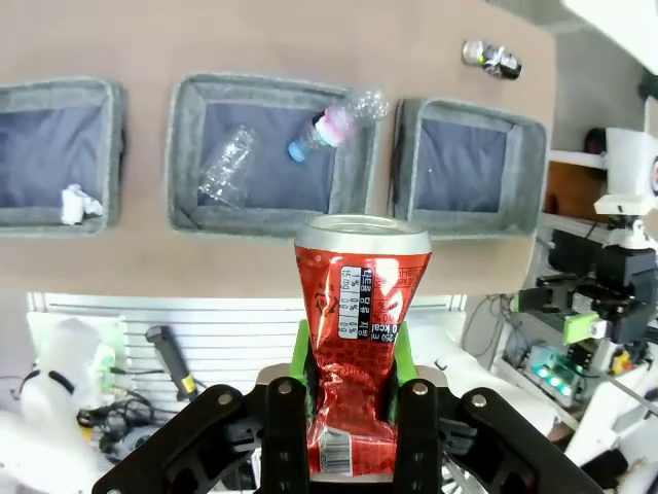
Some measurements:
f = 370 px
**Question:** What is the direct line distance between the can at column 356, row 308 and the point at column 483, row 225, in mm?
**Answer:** roughly 642 millimetres

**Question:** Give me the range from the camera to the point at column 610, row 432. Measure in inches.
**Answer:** roughly 49 inches

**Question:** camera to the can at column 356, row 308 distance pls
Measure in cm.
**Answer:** roughly 11 centimetres

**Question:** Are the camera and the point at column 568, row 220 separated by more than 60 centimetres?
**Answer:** yes

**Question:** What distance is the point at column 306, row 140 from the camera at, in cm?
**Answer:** roughly 52 centimetres

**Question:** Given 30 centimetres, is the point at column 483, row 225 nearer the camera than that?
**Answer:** no

